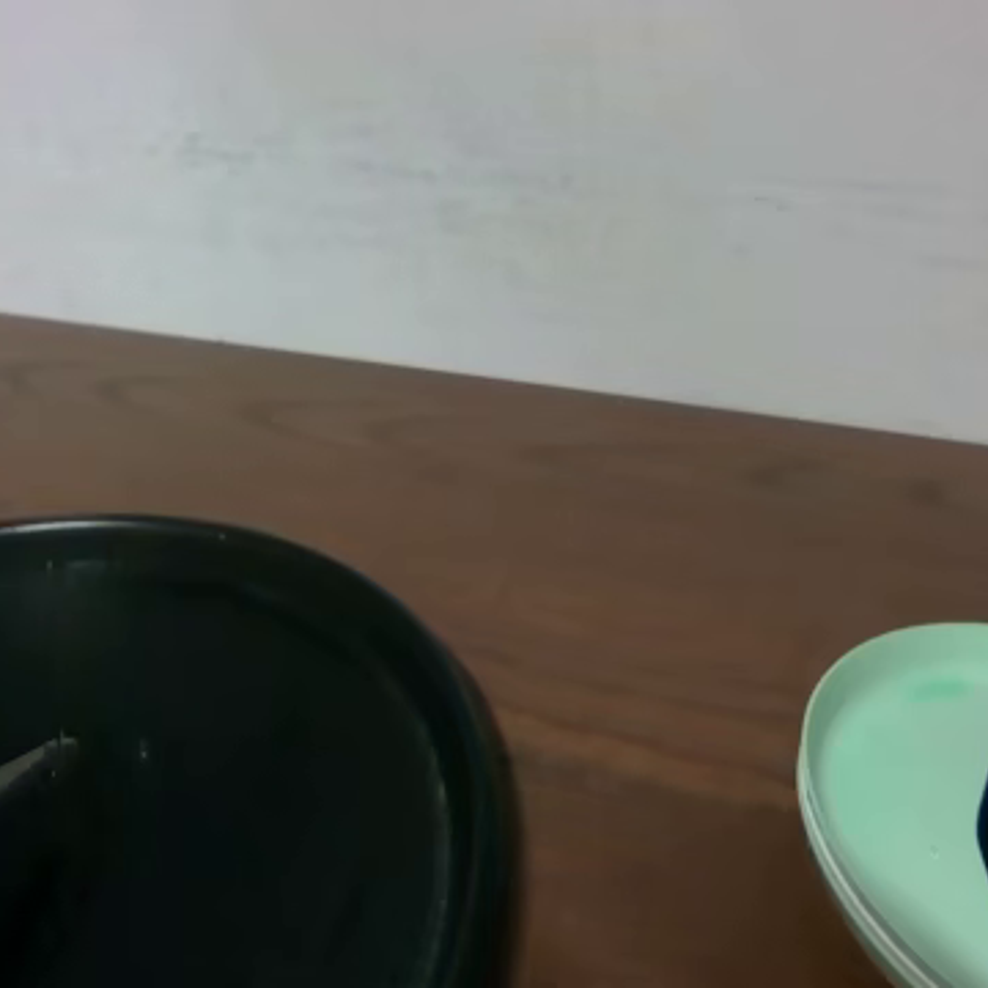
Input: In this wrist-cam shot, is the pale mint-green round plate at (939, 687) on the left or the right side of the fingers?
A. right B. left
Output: A
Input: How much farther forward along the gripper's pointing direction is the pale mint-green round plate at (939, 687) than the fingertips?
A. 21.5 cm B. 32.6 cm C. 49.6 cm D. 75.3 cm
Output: A
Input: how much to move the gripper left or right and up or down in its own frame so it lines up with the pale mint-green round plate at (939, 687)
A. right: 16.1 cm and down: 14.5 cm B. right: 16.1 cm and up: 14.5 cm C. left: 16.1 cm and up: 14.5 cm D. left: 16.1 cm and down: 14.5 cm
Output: A
